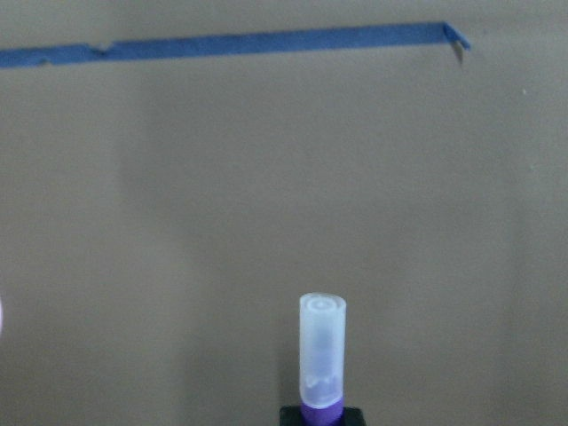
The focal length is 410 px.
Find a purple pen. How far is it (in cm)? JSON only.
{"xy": [322, 311], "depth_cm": 13.2}
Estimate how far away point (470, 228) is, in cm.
20.9
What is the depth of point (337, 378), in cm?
13.6
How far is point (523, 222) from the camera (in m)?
0.21
